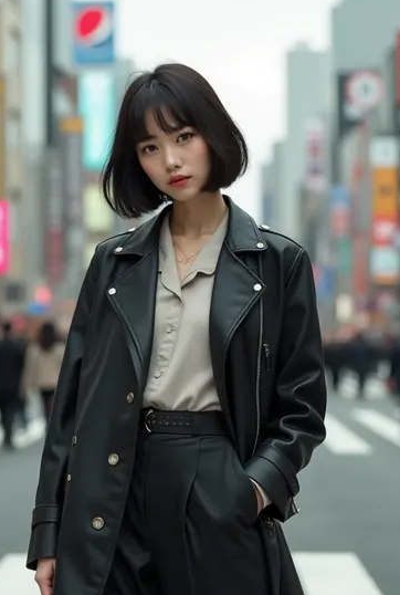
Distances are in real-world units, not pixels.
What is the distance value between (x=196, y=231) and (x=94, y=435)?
0.54 m

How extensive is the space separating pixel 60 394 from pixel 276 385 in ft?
1.57

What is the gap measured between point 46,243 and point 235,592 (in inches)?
2465

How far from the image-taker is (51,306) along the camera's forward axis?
220ft

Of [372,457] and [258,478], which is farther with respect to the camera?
[372,457]

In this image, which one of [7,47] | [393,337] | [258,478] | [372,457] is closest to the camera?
[258,478]

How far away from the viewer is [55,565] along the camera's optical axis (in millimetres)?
2661

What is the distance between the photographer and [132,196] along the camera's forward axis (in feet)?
9.59

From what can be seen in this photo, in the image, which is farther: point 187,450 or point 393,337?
point 393,337

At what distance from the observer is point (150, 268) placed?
109 inches

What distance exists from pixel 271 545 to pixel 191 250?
26.4 inches

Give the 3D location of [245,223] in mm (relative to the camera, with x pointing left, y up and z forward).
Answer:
(-102, 164, 2841)

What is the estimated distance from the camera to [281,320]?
2746 millimetres

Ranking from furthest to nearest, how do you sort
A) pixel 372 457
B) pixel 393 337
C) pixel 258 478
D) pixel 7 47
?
pixel 7 47 > pixel 393 337 > pixel 372 457 > pixel 258 478

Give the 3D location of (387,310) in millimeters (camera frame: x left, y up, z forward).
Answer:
(-11686, -794, 79531)

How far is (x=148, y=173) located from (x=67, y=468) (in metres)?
0.67

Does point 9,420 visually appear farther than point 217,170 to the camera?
Yes

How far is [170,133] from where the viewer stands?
276 cm

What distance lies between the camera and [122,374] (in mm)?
2651

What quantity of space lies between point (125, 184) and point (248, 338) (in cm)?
52

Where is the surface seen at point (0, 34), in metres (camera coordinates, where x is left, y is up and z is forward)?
(8.24, 10.84, 52.50)

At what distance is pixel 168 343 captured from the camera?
8.80 feet

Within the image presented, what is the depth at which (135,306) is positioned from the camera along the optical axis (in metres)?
2.70
